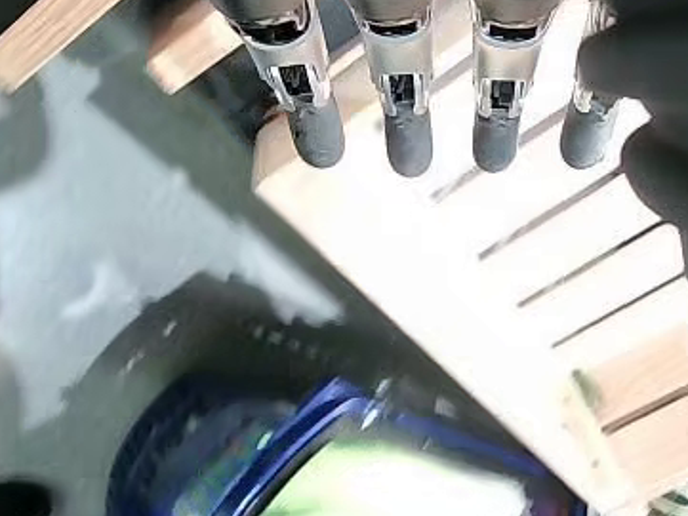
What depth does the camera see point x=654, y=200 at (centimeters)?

Around 6.9 centimeters.

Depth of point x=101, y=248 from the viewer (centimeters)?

64.5 centimeters or so.

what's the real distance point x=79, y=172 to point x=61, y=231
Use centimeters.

Roughly 5.8 centimeters.

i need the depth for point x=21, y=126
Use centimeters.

It's about 60.7 centimeters away.

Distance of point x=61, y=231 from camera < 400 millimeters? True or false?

False

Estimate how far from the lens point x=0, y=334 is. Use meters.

Estimated at 0.625 meters.

